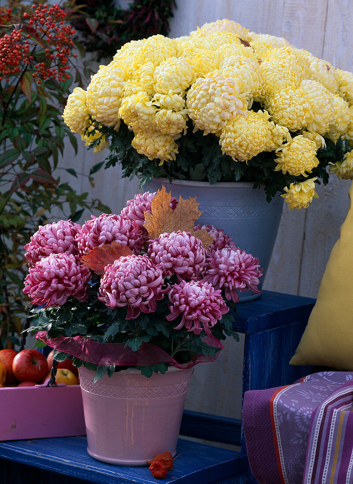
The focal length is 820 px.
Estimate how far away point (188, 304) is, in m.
1.33
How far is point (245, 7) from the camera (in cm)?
203.7
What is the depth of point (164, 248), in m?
1.37
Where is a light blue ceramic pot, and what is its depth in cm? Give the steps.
Position in the image: (233, 214)
Opposite edges: (155, 178), (274, 242)
Size in pixels = sqrt((274 - 155)^2 + (242 - 178)^2) = 135 px
Actual size ≈ 26.6 cm
Distance from the camera = focal length * actual size / size in pixels = 820 * 26.6 / 135 = 161.6 cm
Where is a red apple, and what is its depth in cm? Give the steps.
Position in the image: (30, 366)
Opposite edges: (12, 363), (48, 368)
Size in pixels = sqrt((48 - 12)^2 + (368 - 363)^2) = 36 px
Actual size ≈ 7.4 cm
Distance from the camera = focal length * actual size / size in pixels = 820 * 7.4 / 36 = 168.6 cm
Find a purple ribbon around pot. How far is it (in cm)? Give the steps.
Position in the image: (120, 351)
Opposite edges: (36, 337), (215, 358)
Size in pixels = sqrt((215 - 36)^2 + (358 - 337)^2) = 180 px
Actual size ≈ 31.0 cm
Distance from the camera = focal length * actual size / size in pixels = 820 * 31.0 / 180 = 141.2 cm
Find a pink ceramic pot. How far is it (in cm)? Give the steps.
Position in the image: (133, 414)
Opposite edges: (87, 432), (187, 390)
Size in pixels = sqrt((187 - 87)^2 + (432 - 390)^2) = 108 px
Actual size ≈ 19.0 cm
Distance from the camera = focal length * actual size / size in pixels = 820 * 19.0 / 108 = 144.3 cm
